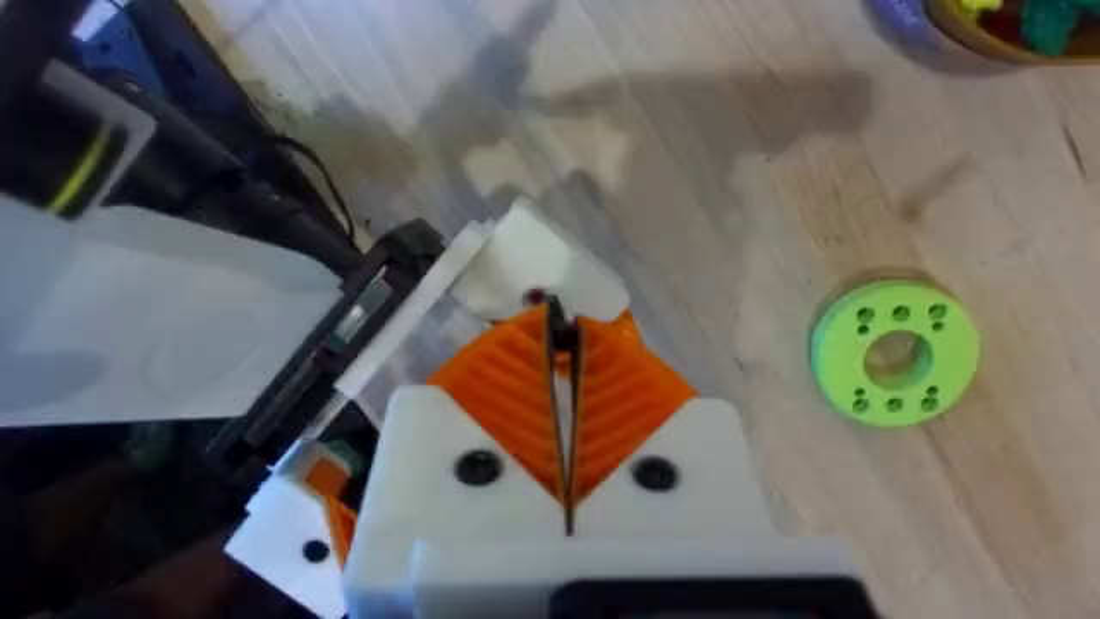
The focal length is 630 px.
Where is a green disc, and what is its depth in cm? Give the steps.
Position in the image: (891, 392)
Edges: (810, 353), (978, 353)
Apparent span = 978 - 810 = 168 px
Actual span ≈ 9.2 cm
Depth = focal length * actual span / apparent span = 630 * 9.2 / 168 = 34.5 cm
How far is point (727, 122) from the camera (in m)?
0.354
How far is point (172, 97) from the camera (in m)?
0.378
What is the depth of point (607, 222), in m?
0.379
